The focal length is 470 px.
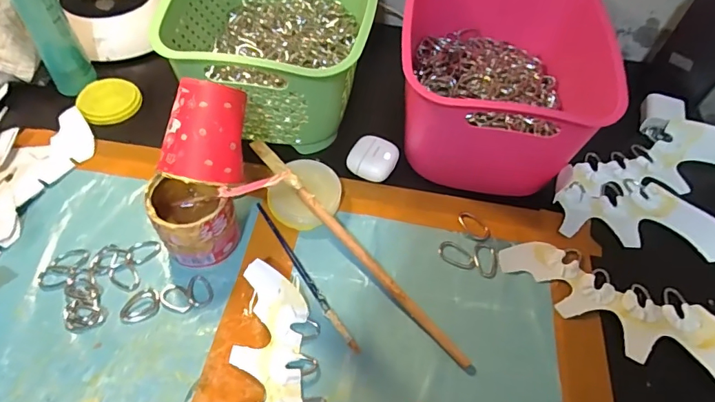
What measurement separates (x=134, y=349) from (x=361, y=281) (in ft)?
0.620

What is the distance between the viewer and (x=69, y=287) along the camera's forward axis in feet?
1.284

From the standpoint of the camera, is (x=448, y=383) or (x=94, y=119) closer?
(x=448, y=383)

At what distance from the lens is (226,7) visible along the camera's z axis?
54.3 centimetres

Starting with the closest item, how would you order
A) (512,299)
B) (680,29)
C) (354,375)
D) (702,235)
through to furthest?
(354,375) < (512,299) < (702,235) < (680,29)

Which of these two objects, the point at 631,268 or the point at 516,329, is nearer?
the point at 516,329

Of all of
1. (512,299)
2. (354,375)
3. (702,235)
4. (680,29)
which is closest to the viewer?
(354,375)

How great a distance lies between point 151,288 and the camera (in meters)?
0.399

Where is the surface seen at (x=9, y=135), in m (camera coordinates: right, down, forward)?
(-0.336, -0.063, 0.451)

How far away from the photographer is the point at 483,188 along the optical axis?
1.495 ft

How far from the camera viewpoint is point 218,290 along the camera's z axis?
401mm

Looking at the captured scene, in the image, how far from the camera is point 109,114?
491mm

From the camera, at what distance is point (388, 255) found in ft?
1.407

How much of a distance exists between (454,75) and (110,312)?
40.6 centimetres

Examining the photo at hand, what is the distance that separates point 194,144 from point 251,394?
0.193 m

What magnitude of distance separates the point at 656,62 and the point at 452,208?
0.316m

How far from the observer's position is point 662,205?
1.564 ft

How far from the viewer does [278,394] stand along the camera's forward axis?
347mm

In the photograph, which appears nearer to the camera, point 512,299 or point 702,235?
point 512,299

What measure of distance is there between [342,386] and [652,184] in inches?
15.00

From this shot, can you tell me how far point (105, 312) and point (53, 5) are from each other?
0.294 meters

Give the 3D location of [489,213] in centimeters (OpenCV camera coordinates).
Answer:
(13.1, 1.2, 46.3)

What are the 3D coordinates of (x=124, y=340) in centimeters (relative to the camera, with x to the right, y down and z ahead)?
(-18.5, 11.1, 37.1)
